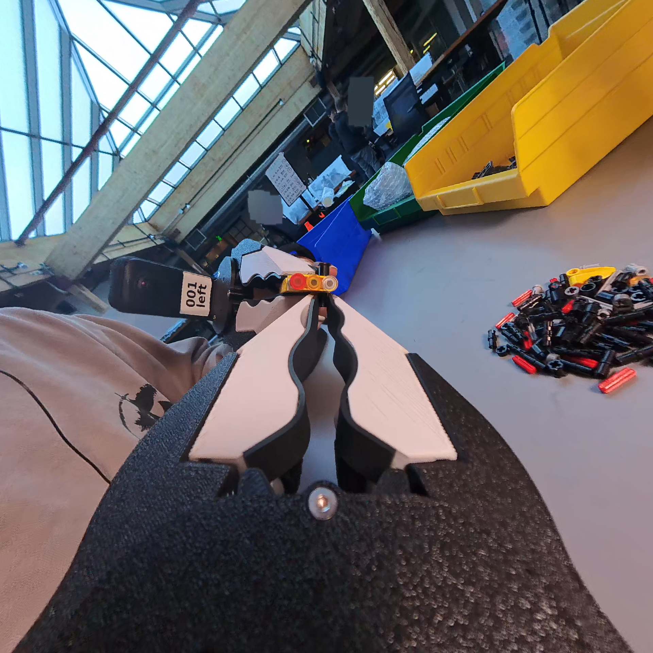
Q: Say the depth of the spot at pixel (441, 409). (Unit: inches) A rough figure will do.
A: About 3 in.
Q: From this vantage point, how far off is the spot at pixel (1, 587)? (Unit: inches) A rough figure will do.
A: About 6 in.
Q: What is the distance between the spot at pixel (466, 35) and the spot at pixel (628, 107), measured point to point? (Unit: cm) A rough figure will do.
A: About 316 cm.
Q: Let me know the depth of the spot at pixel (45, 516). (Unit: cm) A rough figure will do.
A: About 18 cm.
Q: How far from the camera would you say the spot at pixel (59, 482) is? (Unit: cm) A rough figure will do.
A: About 20 cm.
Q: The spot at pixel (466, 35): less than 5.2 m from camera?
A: Yes.
